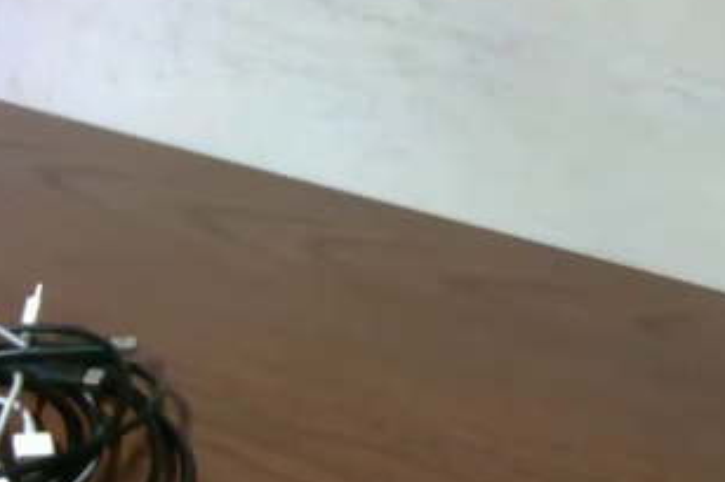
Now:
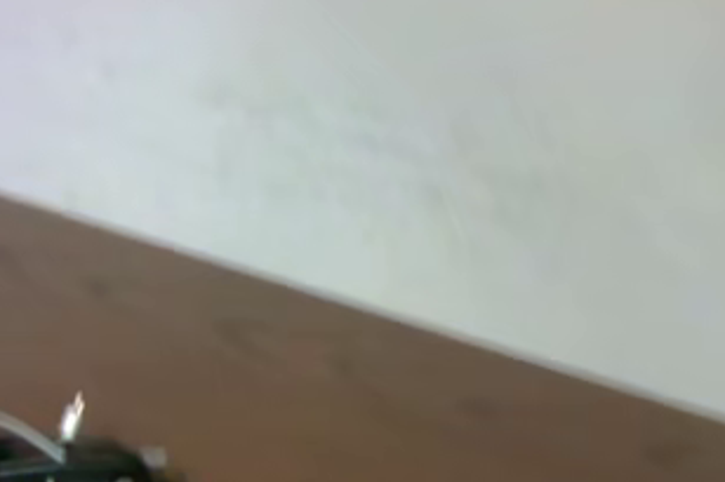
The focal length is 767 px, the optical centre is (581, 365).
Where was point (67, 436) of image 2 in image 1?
[28, 321]
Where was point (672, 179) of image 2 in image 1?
[657, 32]
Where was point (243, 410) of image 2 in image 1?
[217, 295]
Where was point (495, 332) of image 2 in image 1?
[478, 210]
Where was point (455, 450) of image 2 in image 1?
[441, 327]
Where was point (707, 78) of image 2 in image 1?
out of view
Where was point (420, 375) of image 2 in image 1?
[401, 255]
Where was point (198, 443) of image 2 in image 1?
[172, 328]
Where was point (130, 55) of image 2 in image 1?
out of view
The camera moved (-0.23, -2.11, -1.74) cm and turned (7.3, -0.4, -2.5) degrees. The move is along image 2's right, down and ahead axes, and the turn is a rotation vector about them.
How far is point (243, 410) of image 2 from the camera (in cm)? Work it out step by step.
Match in image 1: (217, 295)
Lens distortion: small
Without the rotation = (217, 295) rotated by (-7.3, 0.4, 2.5) degrees = (227, 377)
Disparity in y = 377 - 410 = -33 px
Pixels from centre = 377 - 365 = 12 px
Depth = (focal length * move down - pixels from centre * move ahead) / disparity = (767 * (-2.11) - 12 * (-1.74)) / (-33) = (-1618.37 - (-20.88)) / (-33) = -1597.49 / (-33) = 48.4 cm
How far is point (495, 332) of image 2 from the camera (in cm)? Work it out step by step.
Match in image 1: (478, 210)
Lens distortion: small
Without the rotation = (478, 210) rotated by (-7.3, 0.4, 2.5) degrees = (490, 306)
Disparity in y = 306 - 332 = -26 px
Pixels from centre = 306 - 365 = -59 px
Depth = (focal length * move down - pixels from centre * move ahead) / disparity = (767 * (-2.11) - (-59) * (-1.74)) / (-26) = (-1618.37 - 102.66) / (-26) = -1721.03 / (-26) = 66.2 cm
